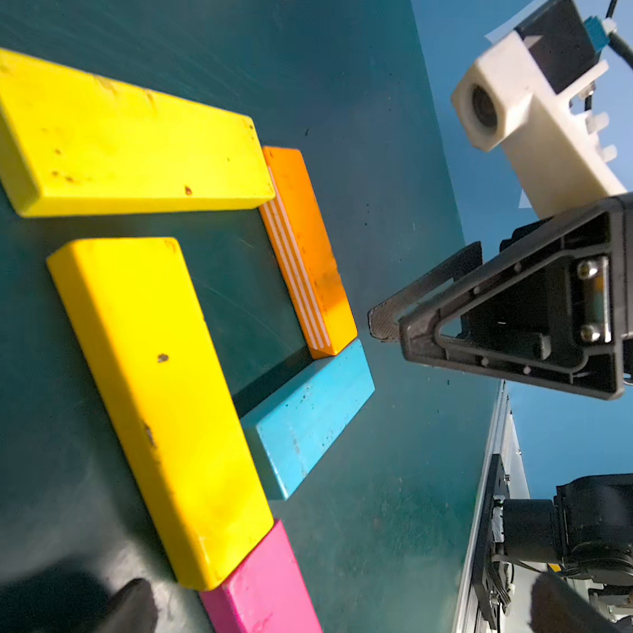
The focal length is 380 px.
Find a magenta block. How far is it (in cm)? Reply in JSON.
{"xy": [261, 613], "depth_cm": 11.6}
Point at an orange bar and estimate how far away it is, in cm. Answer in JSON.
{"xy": [295, 228], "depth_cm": 15.7}
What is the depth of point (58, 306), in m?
0.092
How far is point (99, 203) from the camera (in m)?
0.094
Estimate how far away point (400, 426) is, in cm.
25.4
